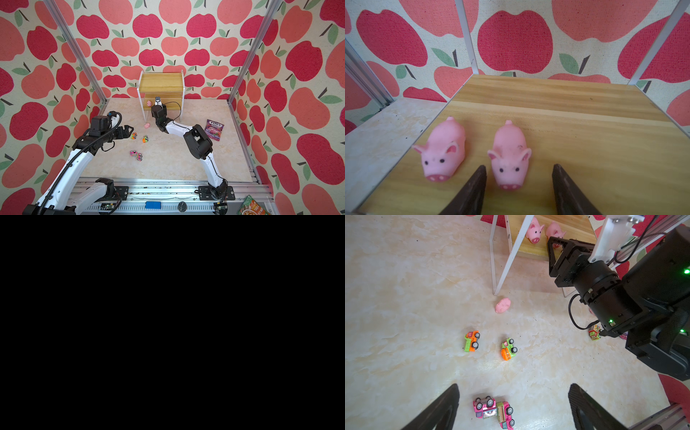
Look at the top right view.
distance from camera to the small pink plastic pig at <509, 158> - 0.09 m.
